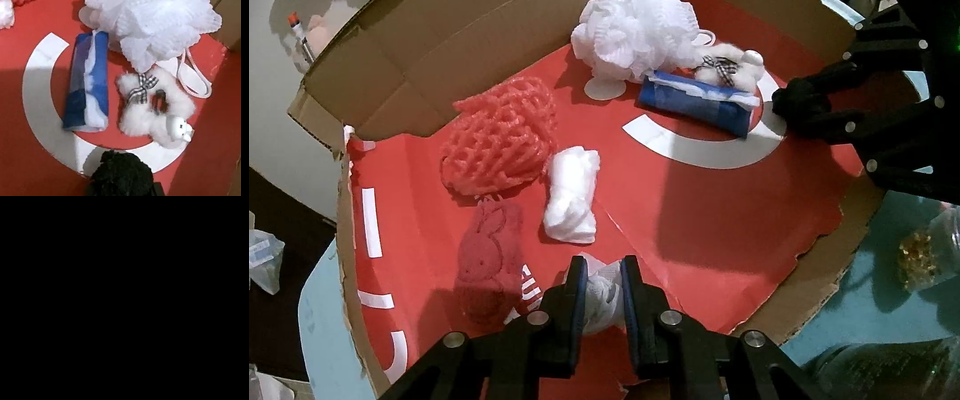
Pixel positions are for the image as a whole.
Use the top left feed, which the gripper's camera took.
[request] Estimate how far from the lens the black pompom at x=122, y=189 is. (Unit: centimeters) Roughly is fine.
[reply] Somewhere near 10cm.
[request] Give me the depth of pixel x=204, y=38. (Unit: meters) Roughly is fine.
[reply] 0.21m or so.
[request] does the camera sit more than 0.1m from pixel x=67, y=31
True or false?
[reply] True
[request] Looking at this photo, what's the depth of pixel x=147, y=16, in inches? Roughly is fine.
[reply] It's about 5in away.
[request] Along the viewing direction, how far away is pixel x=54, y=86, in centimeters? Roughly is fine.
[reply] Close to 15cm.
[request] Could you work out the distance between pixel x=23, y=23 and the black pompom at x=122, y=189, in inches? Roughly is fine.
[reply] Around 6in.
